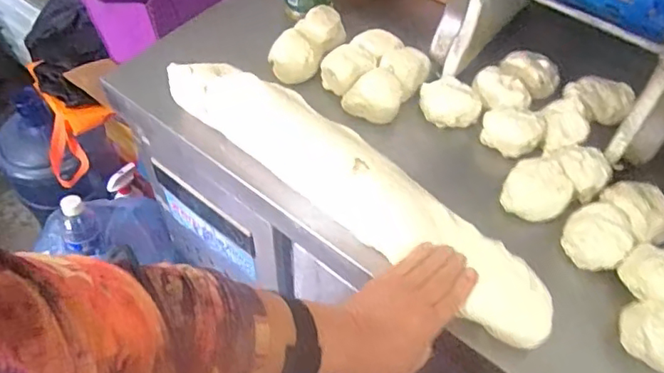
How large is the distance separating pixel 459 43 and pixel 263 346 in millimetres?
461

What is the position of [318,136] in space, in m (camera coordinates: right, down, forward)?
(-0.015, -0.054, 0.612)

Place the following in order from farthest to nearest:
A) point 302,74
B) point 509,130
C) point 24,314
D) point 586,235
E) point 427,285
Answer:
point 302,74
point 509,130
point 586,235
point 427,285
point 24,314

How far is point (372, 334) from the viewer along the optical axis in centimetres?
46.5

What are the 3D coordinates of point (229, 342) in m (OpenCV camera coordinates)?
(-0.067, 0.102, 0.369)

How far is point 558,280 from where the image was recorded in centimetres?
60.3

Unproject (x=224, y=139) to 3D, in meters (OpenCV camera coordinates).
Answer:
(-0.126, -0.055, 0.663)

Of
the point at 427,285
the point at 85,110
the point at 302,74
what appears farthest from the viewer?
the point at 85,110

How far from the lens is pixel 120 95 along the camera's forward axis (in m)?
0.707

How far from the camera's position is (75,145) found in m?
1.188

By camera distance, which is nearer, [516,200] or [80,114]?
[516,200]

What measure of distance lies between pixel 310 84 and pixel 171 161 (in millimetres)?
218

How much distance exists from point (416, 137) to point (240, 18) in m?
0.318

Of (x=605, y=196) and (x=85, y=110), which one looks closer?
(x=605, y=196)

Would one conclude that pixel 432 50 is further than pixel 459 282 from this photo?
Yes

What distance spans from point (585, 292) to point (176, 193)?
0.556 meters

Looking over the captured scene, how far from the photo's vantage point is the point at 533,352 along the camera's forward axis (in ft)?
1.813

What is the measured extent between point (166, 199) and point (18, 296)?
26.11 inches

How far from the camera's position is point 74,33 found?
1176mm

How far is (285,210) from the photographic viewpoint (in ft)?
2.060

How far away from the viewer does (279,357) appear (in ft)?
1.300

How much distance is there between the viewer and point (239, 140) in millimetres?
651

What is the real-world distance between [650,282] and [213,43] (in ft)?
1.922
